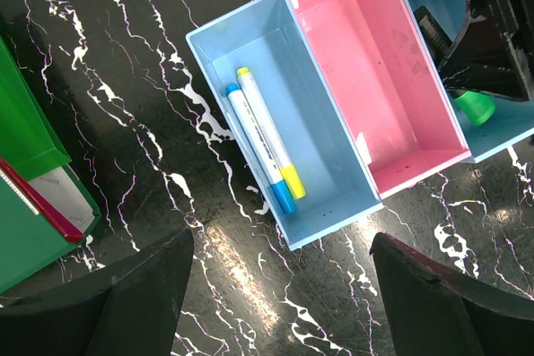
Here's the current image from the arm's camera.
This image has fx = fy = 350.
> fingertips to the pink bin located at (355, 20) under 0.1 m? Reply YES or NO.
NO.
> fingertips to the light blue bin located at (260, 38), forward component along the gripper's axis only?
0.219 m.
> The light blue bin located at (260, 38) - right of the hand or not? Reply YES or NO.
NO.
